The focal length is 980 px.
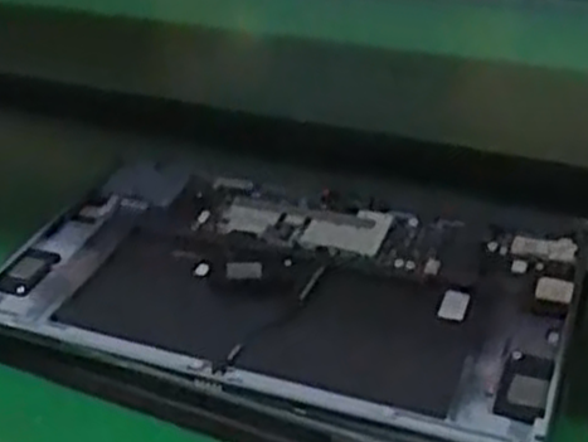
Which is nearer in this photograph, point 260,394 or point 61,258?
point 260,394

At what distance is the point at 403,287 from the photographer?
18.35 inches

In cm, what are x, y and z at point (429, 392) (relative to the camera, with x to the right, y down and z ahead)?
(5.2, 6.7, 40.1)

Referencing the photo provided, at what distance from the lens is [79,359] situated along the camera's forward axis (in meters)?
0.424

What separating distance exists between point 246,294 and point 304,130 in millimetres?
222

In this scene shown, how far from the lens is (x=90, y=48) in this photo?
34.55 inches

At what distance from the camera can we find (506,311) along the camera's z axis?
445 millimetres

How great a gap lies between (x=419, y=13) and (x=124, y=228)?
486mm

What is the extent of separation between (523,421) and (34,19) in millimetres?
689

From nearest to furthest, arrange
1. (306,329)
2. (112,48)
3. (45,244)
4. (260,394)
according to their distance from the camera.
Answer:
(260,394) → (306,329) → (45,244) → (112,48)

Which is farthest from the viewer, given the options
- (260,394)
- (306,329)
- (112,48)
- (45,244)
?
(112,48)

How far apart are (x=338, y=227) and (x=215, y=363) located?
0.401 ft

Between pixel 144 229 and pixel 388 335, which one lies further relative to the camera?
pixel 144 229

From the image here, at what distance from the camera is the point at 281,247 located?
48.7cm

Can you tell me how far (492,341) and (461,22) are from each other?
0.552m

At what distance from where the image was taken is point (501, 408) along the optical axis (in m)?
0.390

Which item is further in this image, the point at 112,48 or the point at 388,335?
the point at 112,48

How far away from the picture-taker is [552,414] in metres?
0.386

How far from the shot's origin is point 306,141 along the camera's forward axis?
647mm

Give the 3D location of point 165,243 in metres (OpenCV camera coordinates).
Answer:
(-0.064, 0.011, 0.490)

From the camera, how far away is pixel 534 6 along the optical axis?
93.2 cm

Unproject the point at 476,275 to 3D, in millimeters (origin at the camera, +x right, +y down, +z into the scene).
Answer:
(82, 25, 472)

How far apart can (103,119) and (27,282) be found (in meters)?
0.299
